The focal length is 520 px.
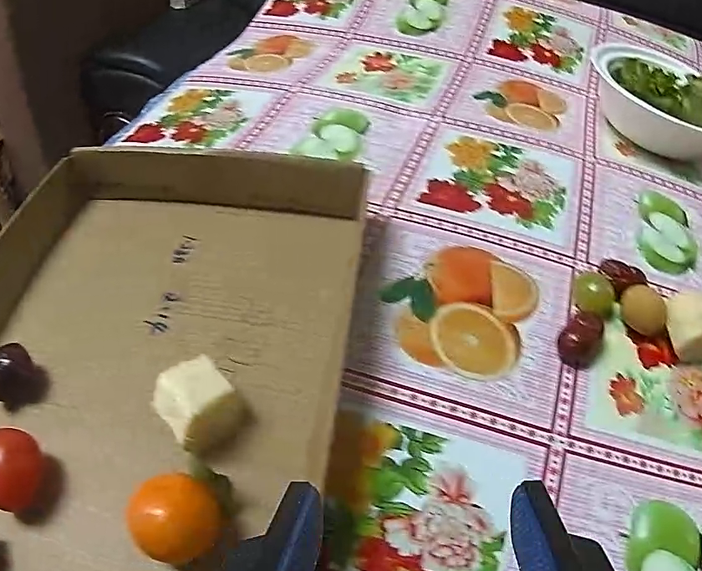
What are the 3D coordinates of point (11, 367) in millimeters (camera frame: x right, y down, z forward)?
(-165, 32, 207)

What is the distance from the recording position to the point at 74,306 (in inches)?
10.21

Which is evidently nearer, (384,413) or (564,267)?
(384,413)

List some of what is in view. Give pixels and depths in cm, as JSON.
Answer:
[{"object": "shallow cardboard tray", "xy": [272, 180], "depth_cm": 30.2}, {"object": "green grape", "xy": [594, 291], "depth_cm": 25.4}, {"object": "dark red fruit", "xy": [580, 339], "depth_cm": 23.4}, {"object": "kiwi", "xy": [643, 307], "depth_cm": 24.3}, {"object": "pale fruit chunk", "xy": [200, 400], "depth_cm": 19.1}]

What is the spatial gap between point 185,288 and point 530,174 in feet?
0.791

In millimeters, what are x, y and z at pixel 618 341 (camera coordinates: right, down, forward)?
(143, 27, 250)

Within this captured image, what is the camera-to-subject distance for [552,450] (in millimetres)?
210

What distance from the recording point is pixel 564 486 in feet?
0.648

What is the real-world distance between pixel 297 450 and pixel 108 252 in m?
0.174

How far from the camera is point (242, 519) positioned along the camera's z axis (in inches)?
7.27

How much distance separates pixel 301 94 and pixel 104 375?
0.939 feet

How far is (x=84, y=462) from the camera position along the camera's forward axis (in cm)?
19.7

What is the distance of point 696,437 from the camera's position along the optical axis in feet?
0.682

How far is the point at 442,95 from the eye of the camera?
0.422m

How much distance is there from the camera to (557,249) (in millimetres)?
297

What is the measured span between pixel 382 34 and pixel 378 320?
35.9 cm

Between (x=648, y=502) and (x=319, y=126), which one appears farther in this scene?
(x=319, y=126)

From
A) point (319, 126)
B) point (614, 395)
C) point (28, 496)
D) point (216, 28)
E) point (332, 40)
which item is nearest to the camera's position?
point (28, 496)
